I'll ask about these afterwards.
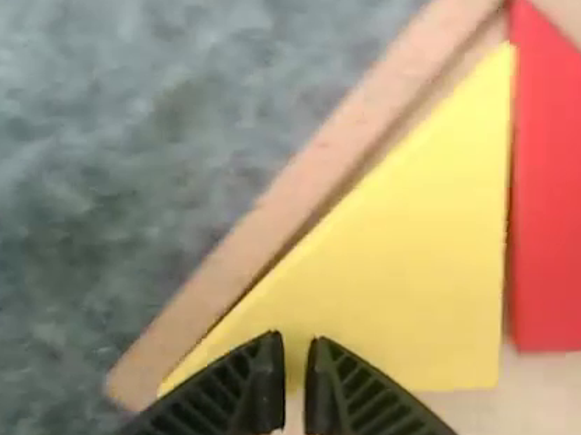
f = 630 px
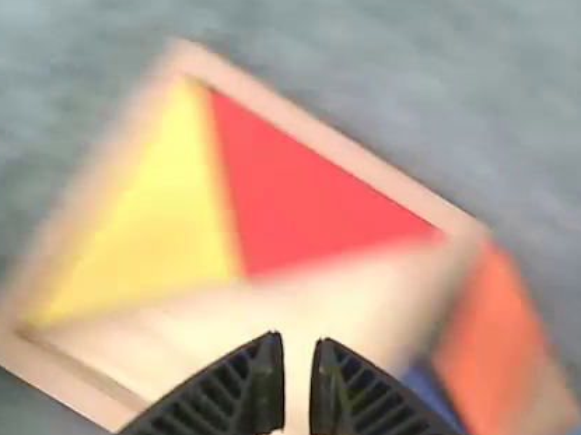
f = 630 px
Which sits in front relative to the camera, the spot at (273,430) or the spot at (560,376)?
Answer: The spot at (273,430)
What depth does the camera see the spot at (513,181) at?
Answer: Around 222 mm
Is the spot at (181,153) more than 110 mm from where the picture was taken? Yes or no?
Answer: Yes
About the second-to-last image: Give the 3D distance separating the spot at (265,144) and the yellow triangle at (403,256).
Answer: Around 39 mm
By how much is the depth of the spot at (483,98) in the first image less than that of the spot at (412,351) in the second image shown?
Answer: 89 mm
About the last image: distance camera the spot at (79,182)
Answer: Around 225 mm
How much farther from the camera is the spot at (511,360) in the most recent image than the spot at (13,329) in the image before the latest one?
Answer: 63 mm
